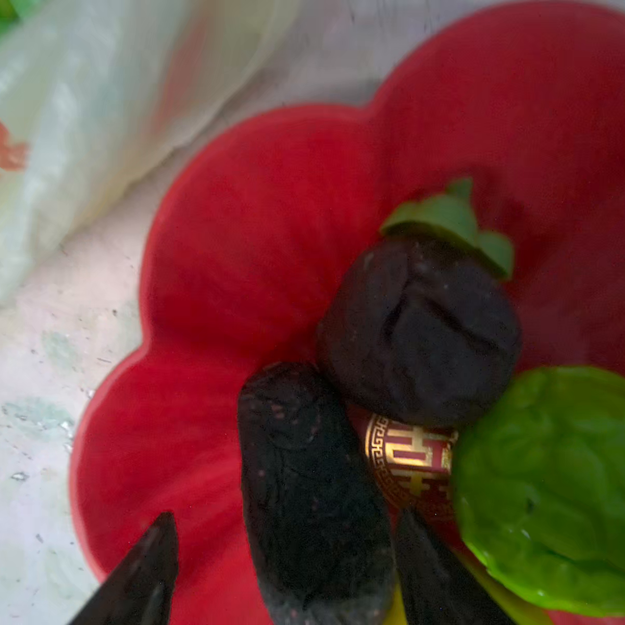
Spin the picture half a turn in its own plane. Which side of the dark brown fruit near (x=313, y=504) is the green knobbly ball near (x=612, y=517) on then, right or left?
left
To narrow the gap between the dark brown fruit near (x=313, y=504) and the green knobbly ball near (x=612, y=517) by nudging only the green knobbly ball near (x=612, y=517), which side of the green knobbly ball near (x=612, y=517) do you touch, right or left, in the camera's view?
right
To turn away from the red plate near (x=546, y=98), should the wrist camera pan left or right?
left
